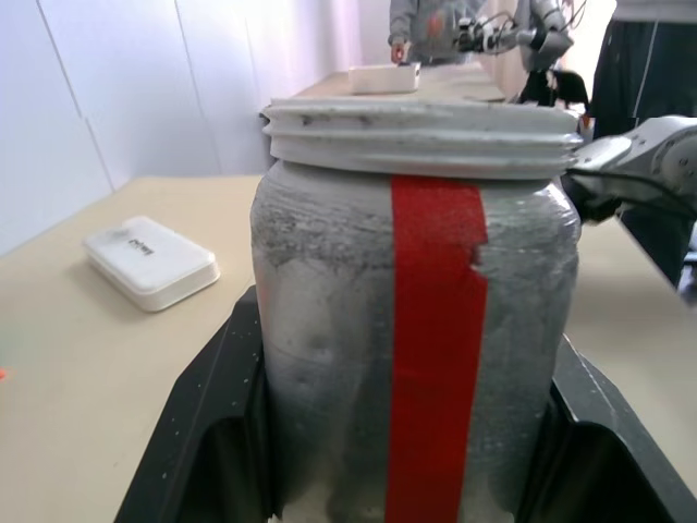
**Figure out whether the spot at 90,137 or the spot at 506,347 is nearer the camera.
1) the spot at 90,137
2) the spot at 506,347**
2

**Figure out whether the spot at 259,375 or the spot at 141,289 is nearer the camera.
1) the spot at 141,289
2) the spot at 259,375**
2

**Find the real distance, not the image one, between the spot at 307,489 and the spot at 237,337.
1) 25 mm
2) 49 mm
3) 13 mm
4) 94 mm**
1

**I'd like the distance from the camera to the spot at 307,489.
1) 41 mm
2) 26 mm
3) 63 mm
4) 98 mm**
3

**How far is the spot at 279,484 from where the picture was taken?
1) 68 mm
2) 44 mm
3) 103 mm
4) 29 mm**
1

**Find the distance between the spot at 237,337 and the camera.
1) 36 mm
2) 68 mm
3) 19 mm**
2

